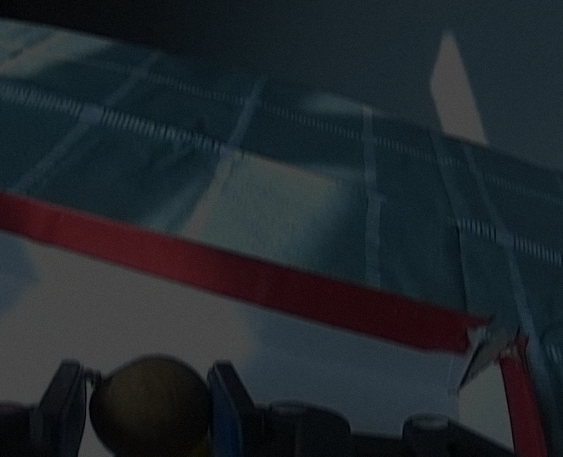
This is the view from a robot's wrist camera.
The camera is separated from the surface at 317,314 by 250 mm.
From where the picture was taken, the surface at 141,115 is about 413 mm away.
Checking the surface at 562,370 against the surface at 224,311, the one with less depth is the surface at 224,311.
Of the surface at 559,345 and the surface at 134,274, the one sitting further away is the surface at 559,345.
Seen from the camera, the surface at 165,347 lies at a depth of 238 mm.
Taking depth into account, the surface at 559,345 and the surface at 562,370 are 22 mm apart.
